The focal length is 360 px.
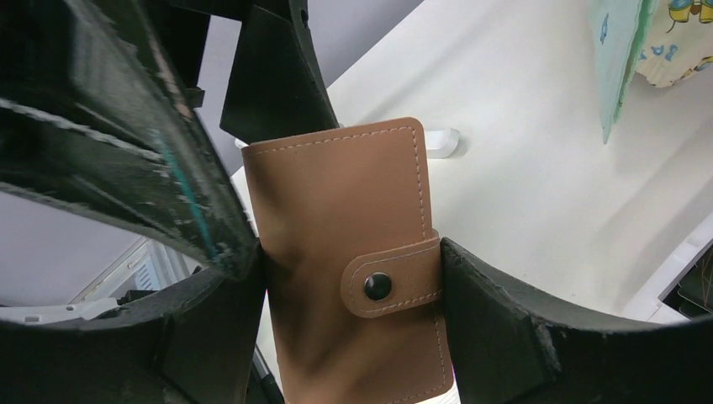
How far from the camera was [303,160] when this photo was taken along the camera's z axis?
111 mm

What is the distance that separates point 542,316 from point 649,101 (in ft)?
1.44

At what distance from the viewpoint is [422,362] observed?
0.413 feet

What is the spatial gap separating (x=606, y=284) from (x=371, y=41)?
540 mm

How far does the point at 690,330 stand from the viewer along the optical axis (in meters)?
0.04

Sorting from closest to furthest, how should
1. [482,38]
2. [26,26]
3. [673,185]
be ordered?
[26,26] → [673,185] → [482,38]

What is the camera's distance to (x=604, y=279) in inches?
12.69

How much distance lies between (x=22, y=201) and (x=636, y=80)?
2.576 ft

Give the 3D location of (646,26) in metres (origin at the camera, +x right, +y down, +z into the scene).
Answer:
(0.184, -0.111, 0.227)

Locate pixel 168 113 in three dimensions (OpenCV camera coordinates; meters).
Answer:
(-0.042, -0.020, 0.082)

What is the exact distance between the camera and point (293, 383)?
0.12 meters

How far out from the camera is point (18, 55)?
8.2 cm

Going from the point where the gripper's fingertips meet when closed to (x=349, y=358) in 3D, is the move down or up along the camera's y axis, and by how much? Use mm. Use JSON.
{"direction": "down", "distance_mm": 35}

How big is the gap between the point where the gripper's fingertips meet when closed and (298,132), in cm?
5.5

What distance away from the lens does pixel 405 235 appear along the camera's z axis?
0.12 m

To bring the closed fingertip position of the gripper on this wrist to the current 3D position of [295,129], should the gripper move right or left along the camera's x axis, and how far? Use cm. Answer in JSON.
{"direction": "left", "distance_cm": 2.5}

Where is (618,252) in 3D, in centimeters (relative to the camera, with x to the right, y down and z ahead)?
(24.0, 4.4, 32.8)

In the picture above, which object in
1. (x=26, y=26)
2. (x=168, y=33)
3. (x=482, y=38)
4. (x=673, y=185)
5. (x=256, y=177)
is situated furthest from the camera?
(x=482, y=38)

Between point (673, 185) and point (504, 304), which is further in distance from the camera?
point (673, 185)

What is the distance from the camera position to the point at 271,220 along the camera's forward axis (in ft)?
0.38

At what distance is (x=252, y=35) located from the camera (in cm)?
15.7

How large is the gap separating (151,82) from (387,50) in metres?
0.58

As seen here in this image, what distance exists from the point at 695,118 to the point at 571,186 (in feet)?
0.44

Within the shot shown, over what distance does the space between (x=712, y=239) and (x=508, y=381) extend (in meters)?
0.27

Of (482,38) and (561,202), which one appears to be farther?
(482,38)

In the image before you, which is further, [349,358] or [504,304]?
[349,358]

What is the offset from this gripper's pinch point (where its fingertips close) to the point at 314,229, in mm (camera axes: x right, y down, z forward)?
(-11, -9, -35)
